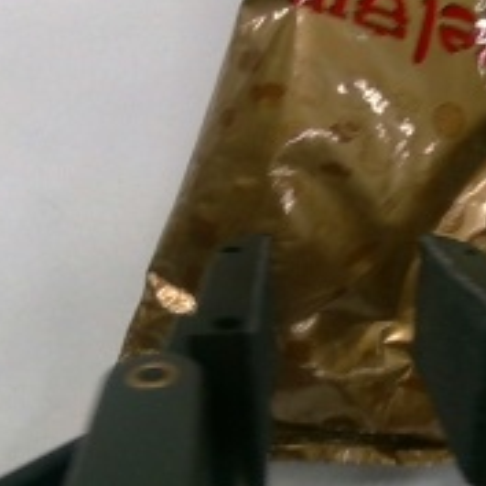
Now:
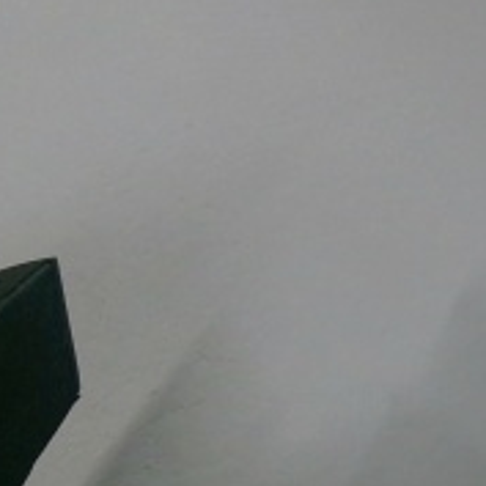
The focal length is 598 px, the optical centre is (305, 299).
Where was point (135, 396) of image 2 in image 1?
hidden
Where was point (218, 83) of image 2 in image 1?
hidden
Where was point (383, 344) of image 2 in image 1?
hidden
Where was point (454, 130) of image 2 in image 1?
hidden
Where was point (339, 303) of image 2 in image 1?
hidden
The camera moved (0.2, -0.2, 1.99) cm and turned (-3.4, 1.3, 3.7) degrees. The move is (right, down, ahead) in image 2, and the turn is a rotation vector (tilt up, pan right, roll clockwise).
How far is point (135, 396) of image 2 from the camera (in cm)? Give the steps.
Match in image 1: hidden, so can't triangulate
Estimated depth ≈ 12.3 cm
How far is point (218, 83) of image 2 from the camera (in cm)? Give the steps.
Match in image 1: hidden, so can't triangulate
Estimated depth ≈ 16.9 cm
